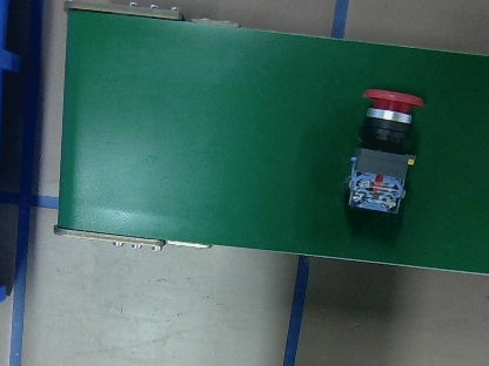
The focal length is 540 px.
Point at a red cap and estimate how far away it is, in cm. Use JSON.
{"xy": [399, 102], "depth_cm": 37.0}
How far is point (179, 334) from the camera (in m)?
0.474
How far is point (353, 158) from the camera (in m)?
0.377
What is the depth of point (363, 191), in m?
0.372
